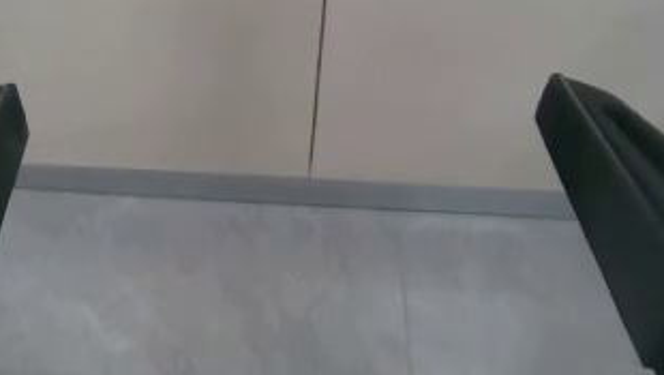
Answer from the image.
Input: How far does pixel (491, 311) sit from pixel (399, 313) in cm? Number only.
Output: 11.7
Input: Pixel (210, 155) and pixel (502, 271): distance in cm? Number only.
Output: 41.7
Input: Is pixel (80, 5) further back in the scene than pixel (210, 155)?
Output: no
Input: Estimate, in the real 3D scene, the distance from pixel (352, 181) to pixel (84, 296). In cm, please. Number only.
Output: 38.8
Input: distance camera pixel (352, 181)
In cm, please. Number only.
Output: 97.5
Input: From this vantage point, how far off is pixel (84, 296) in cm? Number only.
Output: 87.9
